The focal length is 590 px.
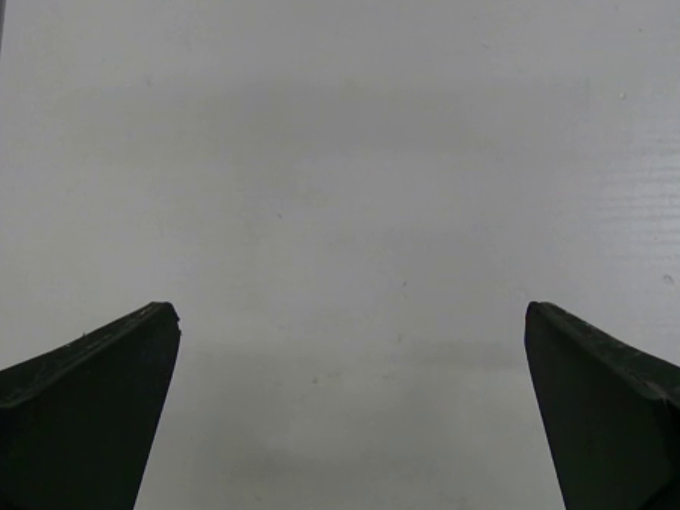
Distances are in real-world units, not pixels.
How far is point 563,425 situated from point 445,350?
104 mm

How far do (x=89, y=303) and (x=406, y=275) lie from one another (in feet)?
0.52

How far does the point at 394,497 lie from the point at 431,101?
0.16 metres

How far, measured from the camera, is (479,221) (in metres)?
0.22

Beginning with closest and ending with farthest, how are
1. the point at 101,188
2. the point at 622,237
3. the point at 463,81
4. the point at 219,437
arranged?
the point at 622,237, the point at 463,81, the point at 219,437, the point at 101,188

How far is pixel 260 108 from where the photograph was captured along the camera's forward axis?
10.41 inches

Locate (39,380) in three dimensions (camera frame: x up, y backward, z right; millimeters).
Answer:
(-20, -98, -49)

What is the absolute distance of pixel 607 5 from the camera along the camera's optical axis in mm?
213

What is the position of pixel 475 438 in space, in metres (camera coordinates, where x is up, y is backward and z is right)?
(-0.069, -0.217, 0.051)

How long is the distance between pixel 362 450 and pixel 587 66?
0.17 m

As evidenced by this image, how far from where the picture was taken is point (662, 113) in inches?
7.97

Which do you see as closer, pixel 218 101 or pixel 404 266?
pixel 404 266

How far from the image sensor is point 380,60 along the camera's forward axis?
24.5 cm

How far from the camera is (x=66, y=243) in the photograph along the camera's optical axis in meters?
0.30

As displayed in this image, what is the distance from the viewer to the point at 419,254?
231 millimetres

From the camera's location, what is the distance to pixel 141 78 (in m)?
0.29

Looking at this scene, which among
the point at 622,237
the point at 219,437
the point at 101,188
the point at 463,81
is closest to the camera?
the point at 622,237

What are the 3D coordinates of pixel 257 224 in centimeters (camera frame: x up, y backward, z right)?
(1.3, -25.9, -3.6)

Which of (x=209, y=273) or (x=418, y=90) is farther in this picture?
(x=209, y=273)

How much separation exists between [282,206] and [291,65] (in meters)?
0.06

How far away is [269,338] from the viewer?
9.93 inches

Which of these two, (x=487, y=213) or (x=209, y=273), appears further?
(x=209, y=273)

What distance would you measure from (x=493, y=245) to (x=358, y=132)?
0.242ft
